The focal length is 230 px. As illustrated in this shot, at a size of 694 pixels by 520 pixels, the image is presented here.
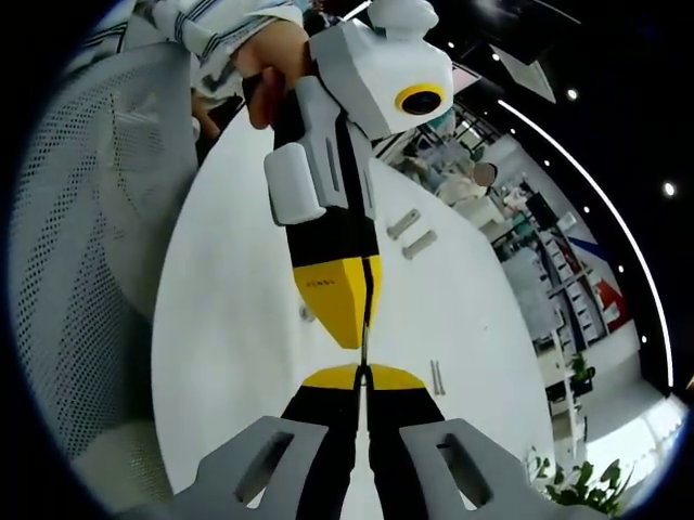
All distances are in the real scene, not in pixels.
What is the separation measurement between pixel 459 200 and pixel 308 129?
234.2 centimetres

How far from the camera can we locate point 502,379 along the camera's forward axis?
410 millimetres

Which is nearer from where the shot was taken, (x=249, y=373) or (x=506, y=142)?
(x=249, y=373)

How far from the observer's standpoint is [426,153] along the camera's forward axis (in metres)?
2.05

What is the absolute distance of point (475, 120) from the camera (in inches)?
173.41

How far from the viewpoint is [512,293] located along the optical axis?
0.89 m

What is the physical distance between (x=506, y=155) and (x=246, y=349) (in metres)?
6.20

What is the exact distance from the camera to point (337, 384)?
8.5 centimetres

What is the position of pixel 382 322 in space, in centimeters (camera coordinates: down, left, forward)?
(7.0, -2.9, 27.3)

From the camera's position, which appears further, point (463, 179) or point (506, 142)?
point (506, 142)

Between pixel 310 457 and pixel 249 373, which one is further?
pixel 249 373

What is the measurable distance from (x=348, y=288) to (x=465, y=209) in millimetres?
3412

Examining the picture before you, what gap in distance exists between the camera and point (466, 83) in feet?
1.54

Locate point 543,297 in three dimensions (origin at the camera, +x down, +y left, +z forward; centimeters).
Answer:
(15.3, -87.2, 81.7)

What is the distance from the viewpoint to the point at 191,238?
6.78 inches

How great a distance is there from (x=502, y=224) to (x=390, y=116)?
3.96 meters

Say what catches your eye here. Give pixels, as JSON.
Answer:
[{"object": "grey mesh chair", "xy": [87, 218]}, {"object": "cotter pin", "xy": [362, 350]}]

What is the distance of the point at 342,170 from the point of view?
0.13 meters
